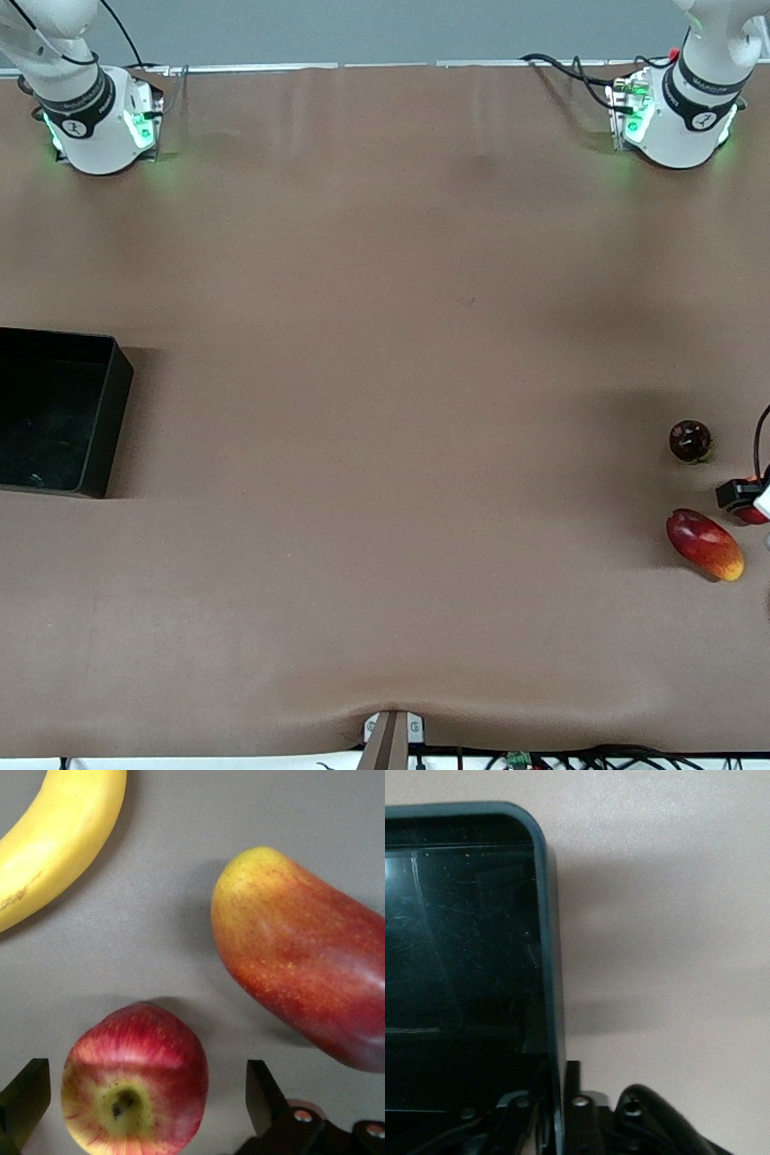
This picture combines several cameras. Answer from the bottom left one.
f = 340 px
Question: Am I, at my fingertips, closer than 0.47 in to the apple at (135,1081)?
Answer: no

